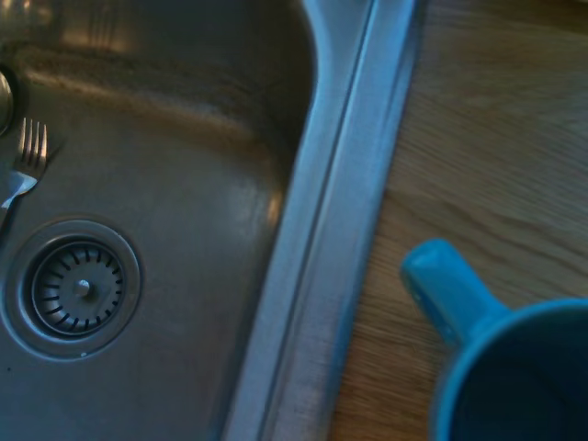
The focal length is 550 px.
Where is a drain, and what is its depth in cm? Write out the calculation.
Pixel: (78, 282)
Endpoints: (78, 242), (78, 334)
Size in pixels = 334 − 242 = 92 px
True size ≈ 7.7 cm
Distance = focal length × true size ÷ size in pixels = 550 × 7.7 ÷ 92 = 46.0 cm
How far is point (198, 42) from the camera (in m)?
0.42
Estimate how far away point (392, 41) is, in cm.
27.5
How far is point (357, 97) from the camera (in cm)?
27.1
